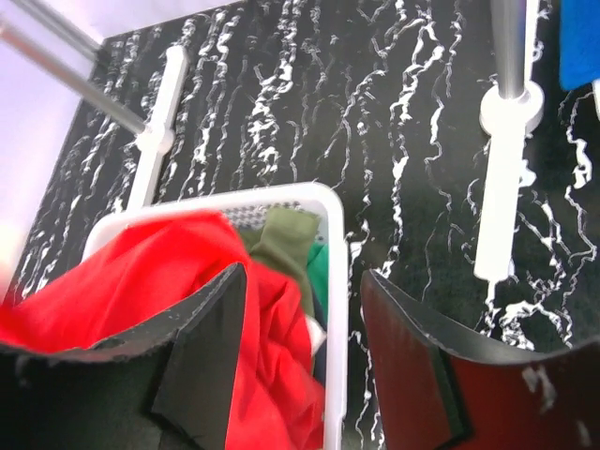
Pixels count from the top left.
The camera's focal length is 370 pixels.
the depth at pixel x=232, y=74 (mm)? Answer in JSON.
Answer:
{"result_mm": 613}
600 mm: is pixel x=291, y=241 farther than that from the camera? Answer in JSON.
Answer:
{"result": false}
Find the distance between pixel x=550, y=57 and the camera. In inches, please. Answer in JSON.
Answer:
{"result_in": 15.7}
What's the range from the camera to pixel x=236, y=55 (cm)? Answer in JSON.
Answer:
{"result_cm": 62.4}
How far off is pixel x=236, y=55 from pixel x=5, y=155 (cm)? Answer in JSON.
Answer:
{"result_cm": 51.8}
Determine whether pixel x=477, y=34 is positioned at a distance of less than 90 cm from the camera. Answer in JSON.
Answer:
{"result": true}
